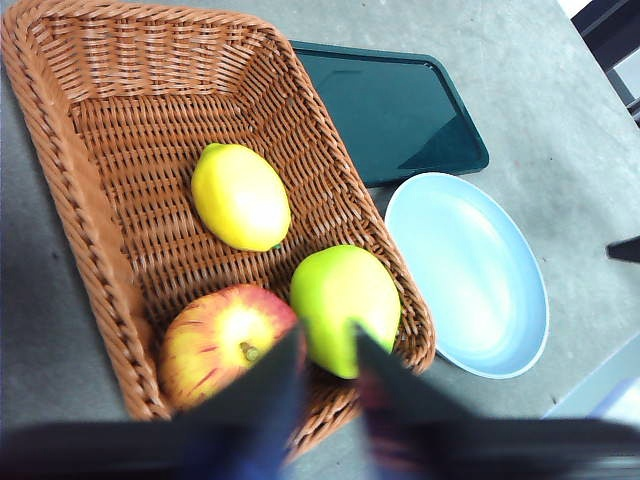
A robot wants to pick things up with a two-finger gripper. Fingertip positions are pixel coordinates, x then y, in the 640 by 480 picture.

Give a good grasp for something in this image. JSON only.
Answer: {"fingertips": [[176, 175], [292, 231]]}

